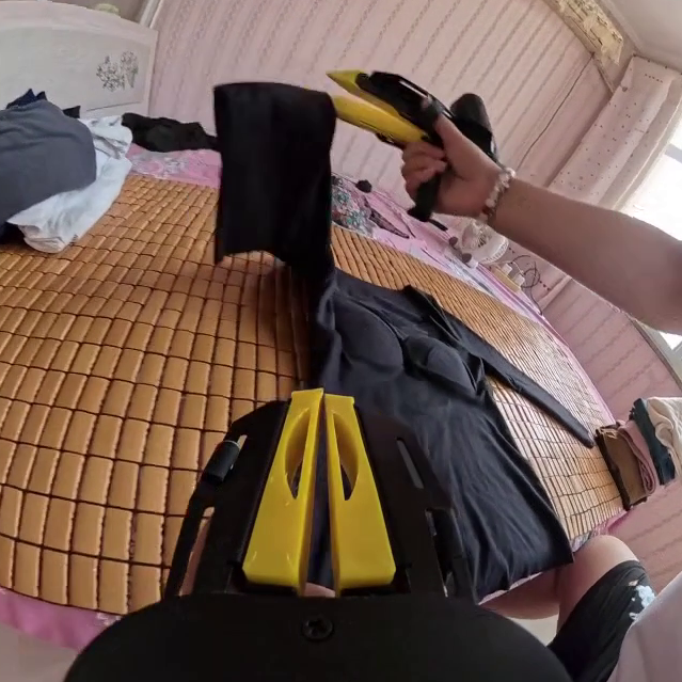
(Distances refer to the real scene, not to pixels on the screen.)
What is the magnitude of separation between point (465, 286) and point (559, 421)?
564mm

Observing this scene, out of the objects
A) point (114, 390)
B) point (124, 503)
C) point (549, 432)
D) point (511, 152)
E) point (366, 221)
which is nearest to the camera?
point (124, 503)

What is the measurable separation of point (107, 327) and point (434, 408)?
435 mm

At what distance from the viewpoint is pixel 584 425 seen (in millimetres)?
709

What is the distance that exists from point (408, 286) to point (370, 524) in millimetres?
687

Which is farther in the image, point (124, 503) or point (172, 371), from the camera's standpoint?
point (172, 371)

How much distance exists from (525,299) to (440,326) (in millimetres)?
1188

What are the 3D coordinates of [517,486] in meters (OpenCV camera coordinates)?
(0.273, 0.210, 0.376)

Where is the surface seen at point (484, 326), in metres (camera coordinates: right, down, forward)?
(0.409, -0.053, 0.813)

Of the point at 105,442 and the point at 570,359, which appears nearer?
the point at 105,442

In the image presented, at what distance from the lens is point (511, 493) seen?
358 millimetres

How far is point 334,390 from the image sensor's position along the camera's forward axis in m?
0.35

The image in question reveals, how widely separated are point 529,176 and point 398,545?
2.73 m

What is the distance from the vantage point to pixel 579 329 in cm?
170.3

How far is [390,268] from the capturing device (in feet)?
2.53

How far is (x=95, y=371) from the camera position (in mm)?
234

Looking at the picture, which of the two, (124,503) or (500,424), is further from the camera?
(500,424)

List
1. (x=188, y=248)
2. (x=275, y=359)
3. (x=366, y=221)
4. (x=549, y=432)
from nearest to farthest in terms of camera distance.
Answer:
(x=275, y=359) → (x=188, y=248) → (x=549, y=432) → (x=366, y=221)

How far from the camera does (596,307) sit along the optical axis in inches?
63.50

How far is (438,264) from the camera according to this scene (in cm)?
106.3

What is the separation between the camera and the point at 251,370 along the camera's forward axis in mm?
322

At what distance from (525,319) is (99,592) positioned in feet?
4.80

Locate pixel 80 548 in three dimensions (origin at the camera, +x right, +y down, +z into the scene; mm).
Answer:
(-189, 139, 129)
